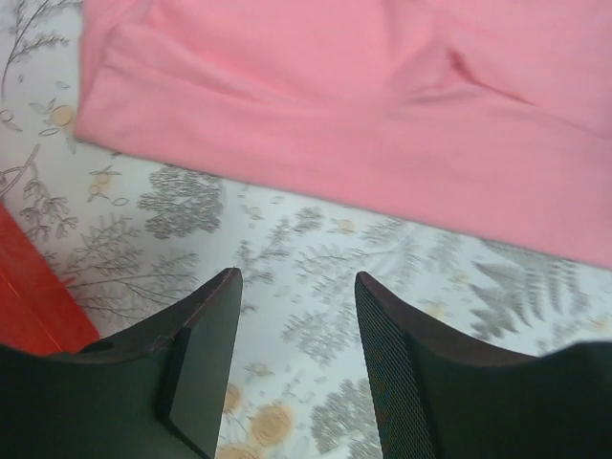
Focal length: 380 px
Q: How far in front of the tool tip does the pinched pink cloth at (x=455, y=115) sit along the tool axis, ignoring sideways offset? A rough figure will do. Don't use digits.
A: six inches
Q: How far is the floral table cover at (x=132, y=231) from where the fingertips are? A rough figure will do. Don't use digits.
A: five inches
Q: Which way to the pinched pink cloth from the tool tip, left or right?
A: right
